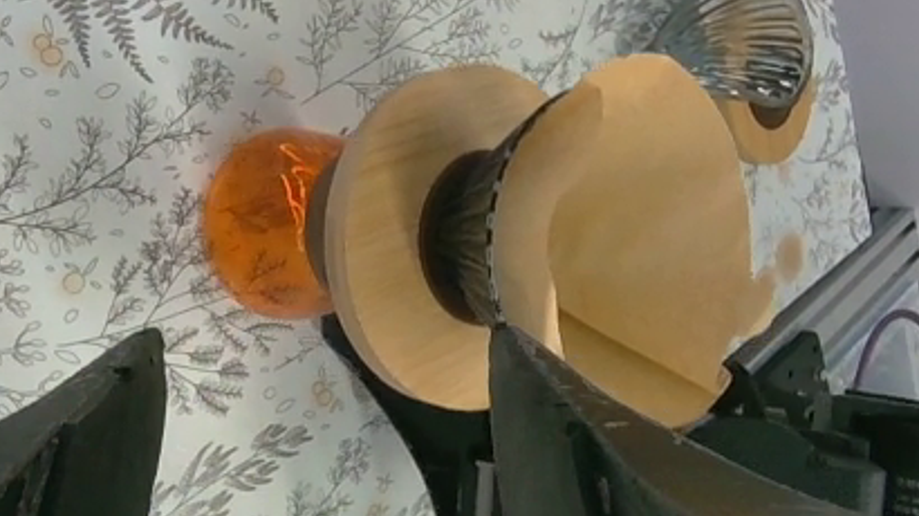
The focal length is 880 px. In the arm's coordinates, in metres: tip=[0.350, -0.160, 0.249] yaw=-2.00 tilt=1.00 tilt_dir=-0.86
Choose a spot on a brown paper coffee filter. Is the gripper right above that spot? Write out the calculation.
Brown paper coffee filter: pixel (648, 238)
Where the gripper would land: (2, 288)
Error right in the picture ≈ 0.142 m
Error up in the picture ≈ 0.019 m
Picture right, in the arm's axes = (cos(yaw), sin(yaw)) = (cos(-2.00), sin(-2.00)) = (-0.416, -0.909)
Picture up, in the arm's axes = (-sin(yaw), cos(yaw)) = (0.909, -0.416)
Move = error right * picture right + error up * picture up = 0.142 * (-0.416, -0.909) + 0.019 * (0.909, -0.416) = (-0.042, -0.137) m
Target = tip + move = (0.350, -0.160) + (-0.042, -0.137) = (0.308, -0.297) m
Length of the move = sqrt((-0.042)^2 + (-0.137)^2) = 0.143 m
Lined up (within 0.02 m)? 0.143 >= 0.02, so no
